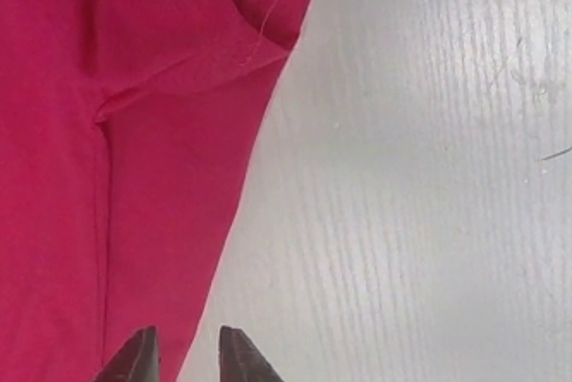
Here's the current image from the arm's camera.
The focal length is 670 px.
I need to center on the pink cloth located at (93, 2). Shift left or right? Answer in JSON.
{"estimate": "left"}
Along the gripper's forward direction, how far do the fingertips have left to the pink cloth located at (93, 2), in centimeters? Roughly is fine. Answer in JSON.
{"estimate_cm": 16}
